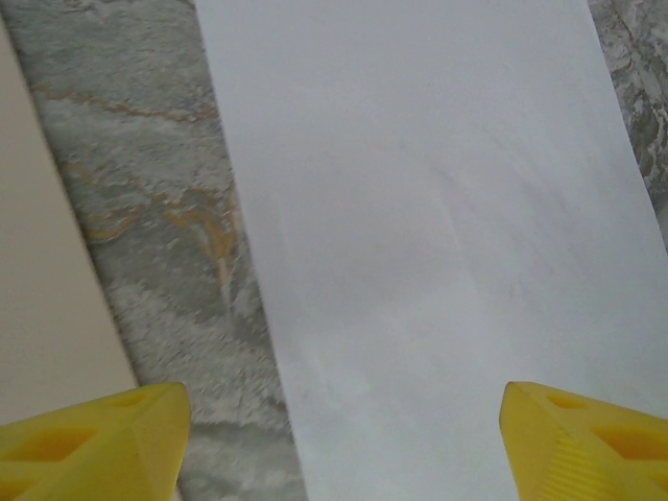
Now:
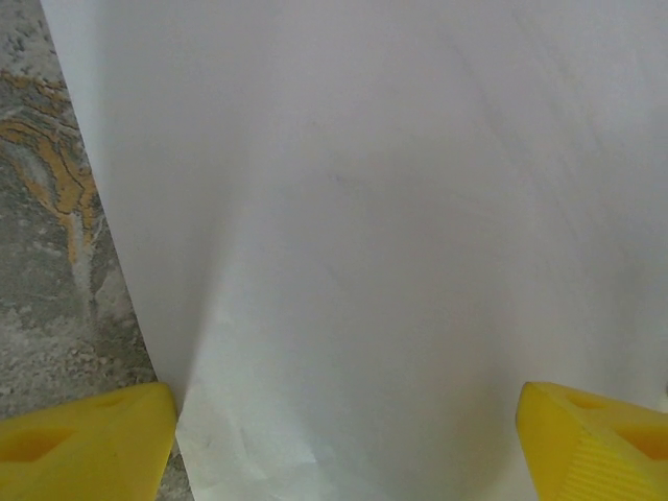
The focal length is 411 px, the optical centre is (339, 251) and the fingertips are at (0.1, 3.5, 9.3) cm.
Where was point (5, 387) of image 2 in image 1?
[187, 356]
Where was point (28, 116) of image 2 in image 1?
[199, 208]
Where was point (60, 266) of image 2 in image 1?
[214, 288]
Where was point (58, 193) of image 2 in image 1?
[214, 248]
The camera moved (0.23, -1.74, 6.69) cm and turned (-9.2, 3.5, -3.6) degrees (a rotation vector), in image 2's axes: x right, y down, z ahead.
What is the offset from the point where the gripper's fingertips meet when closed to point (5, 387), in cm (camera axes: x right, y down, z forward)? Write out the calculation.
In image 1: (187, 356)
Lens distortion: small
Corrected for the turn = (187, 356) rotated by (9.2, -3.5, 3.6) degrees = (158, 279)
Disparity in x = 158 - 5 = 153 px
Pixels from centre = 158 - 339 = -181 px
Depth = (focal length * move right - pixels from centre * move ahead) / disparity = (411 * 0.23 - (-181) * 6.69) / 153 = (94.53 - (-1210.89)) / 153 = 1305.42 / 153 = 8.5 cm
Right of the camera = (x - centre x) * depth / focal length = (5 - 339) * 8.5 / 411 = -6.9 cm
Down from the camera = (y - centre y) * depth / focal length = (387 - 251) * 8.5 / 411 = 2.8 cm
From the fingertips = (right, down, depth) - fingertips = (-6.9, 2.8, 8.5) - (0.1, 3.5, 9.3) = (-7.0, -0.7, -0.8) cm
If I closed now, would that point be between the fingertips? no
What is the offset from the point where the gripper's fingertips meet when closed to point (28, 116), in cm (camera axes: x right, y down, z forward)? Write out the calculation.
In image 1: (199, 208)
Lens distortion: small
Corrected for the turn = (199, 208) rotated by (9.2, -3.5, 3.6) degrees = (170, 128)
Disparity in x = 170 - 28 = 142 px
Pixels from centre = 170 - 339 = -169 px
Depth = (focal length * move right - pixels from centre * move ahead) / disparity = (411 * 0.23 - (-169) * 6.69) / 142 = (94.53 - (-1130.61)) / 142 = 1225.14 / 142 = 8.6 cm
Right of the camera = (x - centre x) * depth / focal length = (28 - 339) * 8.6 / 411 = -6.5 cm
Down from the camera = (y - centre y) * depth / focal length = (116 - 251) * 8.6 / 411 = -2.8 cm
From the fingertips = (right, down, depth) - fingertips = (-6.5, -2.8, 8.6) - (0.1, 3.5, 9.3) = (-6.6, -6.3, -0.7) cm
If I closed now, would that point be between the fingertips? no
